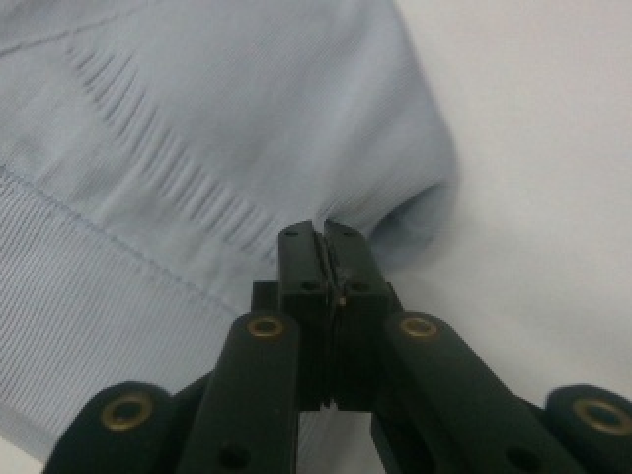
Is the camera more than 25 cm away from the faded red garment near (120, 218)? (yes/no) faded red garment not found
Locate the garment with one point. (101, 178)
